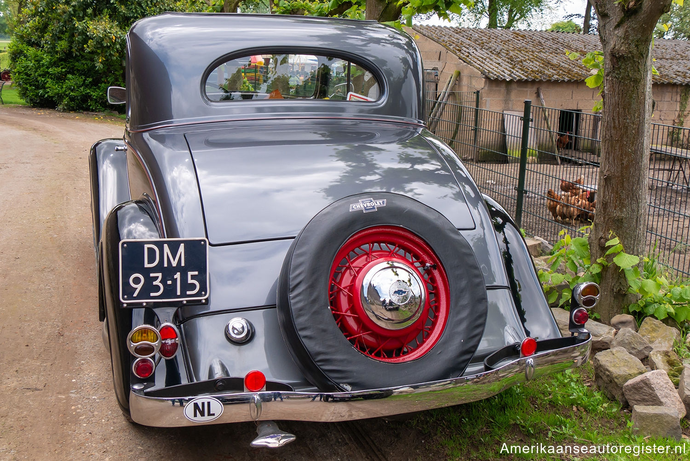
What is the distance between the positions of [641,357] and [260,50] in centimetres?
307

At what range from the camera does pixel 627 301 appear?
408 cm

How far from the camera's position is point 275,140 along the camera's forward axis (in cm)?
320

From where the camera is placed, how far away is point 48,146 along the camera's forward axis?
1052cm

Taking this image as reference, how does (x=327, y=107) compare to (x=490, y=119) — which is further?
(x=490, y=119)

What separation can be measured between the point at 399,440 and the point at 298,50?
2.41 m

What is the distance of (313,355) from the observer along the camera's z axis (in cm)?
222

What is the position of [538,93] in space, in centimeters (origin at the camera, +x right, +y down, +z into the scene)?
(553, -392, 1625)

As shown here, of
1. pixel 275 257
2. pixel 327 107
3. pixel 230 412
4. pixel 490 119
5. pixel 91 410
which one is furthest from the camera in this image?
pixel 490 119

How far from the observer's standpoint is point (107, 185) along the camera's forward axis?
412cm

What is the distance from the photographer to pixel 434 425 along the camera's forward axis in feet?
9.89

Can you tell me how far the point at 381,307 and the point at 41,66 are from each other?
17.0 metres

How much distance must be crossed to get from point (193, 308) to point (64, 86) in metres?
16.1

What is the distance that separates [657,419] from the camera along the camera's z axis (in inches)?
113

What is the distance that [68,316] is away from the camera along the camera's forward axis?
4105 millimetres

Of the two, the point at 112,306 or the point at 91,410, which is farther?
the point at 91,410

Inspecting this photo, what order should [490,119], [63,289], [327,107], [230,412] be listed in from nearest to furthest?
[230,412]
[327,107]
[63,289]
[490,119]

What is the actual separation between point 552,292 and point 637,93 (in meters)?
1.49

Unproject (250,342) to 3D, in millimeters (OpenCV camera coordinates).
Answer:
(-399, 469, 2387)

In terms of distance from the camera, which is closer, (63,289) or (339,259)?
(339,259)

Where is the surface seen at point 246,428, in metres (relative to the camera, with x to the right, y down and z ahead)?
(-0.51, 1.04, 2.98)

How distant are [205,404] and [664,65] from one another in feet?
69.3

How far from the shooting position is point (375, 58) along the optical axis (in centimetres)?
373
